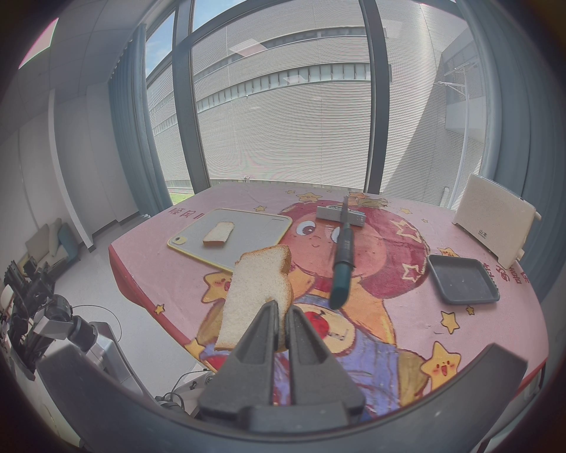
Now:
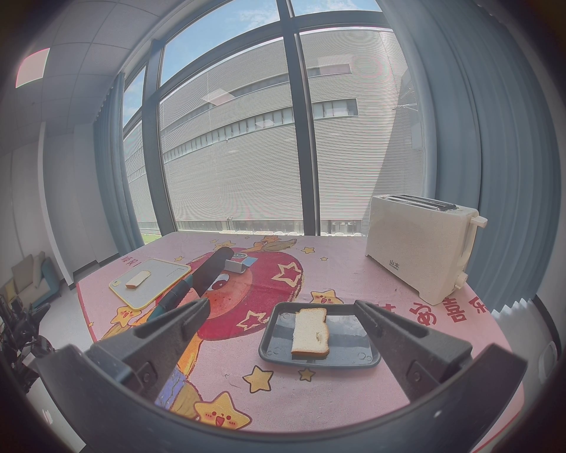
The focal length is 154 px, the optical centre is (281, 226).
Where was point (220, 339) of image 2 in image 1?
[399, 295]
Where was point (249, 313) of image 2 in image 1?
[405, 266]
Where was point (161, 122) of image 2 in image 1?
[196, 67]
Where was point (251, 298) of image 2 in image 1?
[394, 252]
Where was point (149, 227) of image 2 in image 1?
[173, 185]
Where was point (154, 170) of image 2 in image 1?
[187, 119]
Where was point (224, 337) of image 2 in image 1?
[401, 292]
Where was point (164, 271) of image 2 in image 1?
[253, 222]
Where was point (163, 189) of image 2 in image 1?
[196, 140]
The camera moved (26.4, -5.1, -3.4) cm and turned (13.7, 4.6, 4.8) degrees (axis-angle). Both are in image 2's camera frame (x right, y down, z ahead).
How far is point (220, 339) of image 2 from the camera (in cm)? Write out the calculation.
Match in image 1: (399, 295)
Lens distortion: too large to triangulate
Estimated depth ≈ 20.0 cm
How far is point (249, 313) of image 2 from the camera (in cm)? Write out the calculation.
Match in image 1: (405, 266)
Lens distortion: too large to triangulate
Estimated depth ≈ 25.2 cm
